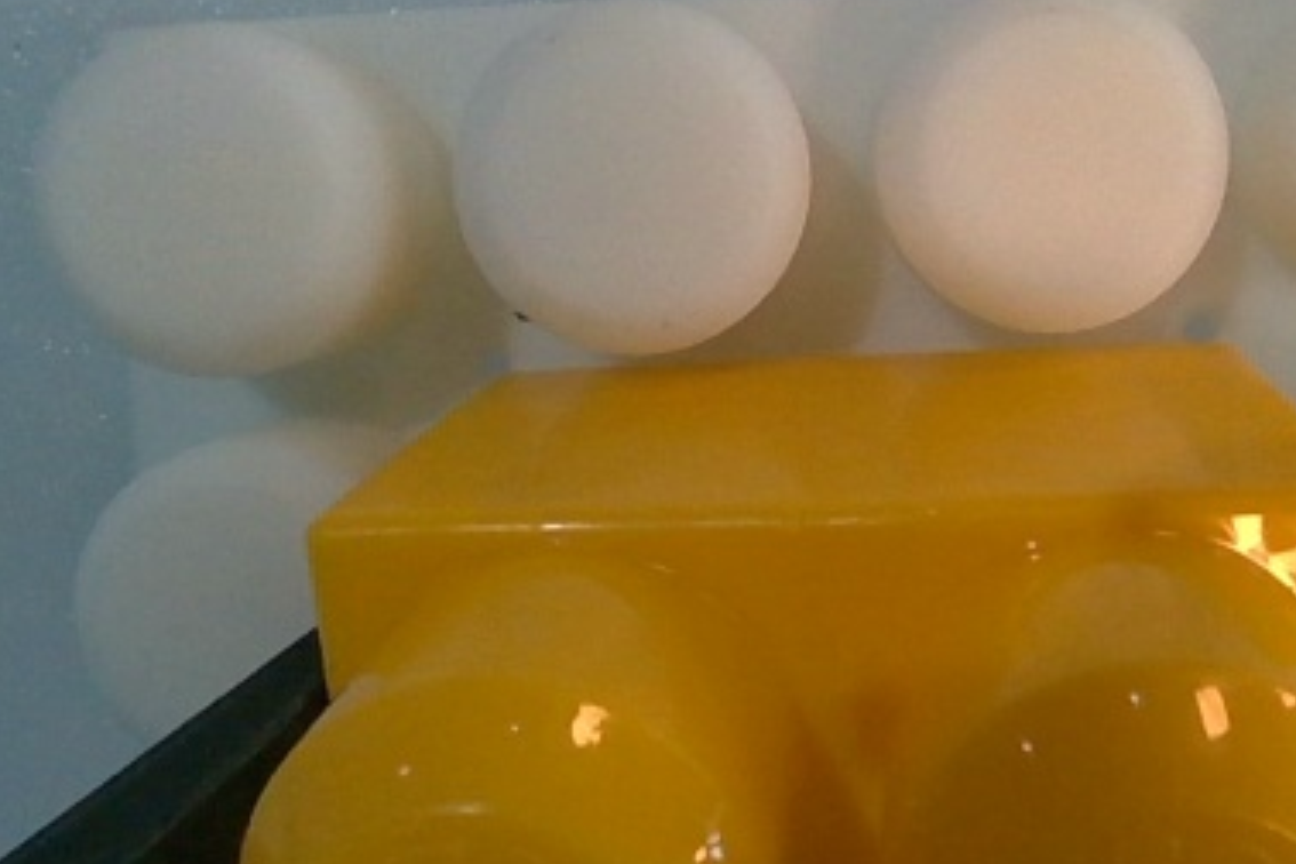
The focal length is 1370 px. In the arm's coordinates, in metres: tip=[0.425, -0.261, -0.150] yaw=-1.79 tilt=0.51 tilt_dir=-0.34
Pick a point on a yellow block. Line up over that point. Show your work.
Yellow block: at (841, 649)
Spot straight below the gripper: (975, 642)
Gap right in the image: about -0.013 m
Gap up in the image: about 0.006 m
Image right, in the arm's axes = (cos(yaw), sin(yaw)) = (cos(-1.79), sin(-1.79)) = (-0.217, -0.976)
Image up, in the arm's axes = (-sin(yaw), cos(yaw)) = (0.976, -0.217)
Move = gap right * image right + gap up * image up = -0.013 * (-0.217, -0.976) + 0.006 * (0.976, -0.217) = (0.009, 0.011) m
New position = tip + move = (0.425, -0.261) + (0.009, 0.011) = (0.434, -0.250) m
Distance to move = sqrt(0.009^2 + 0.011^2) = 0.014 m
Already lined up (within 0.02 m)? 0.014 < 0.02, so yes
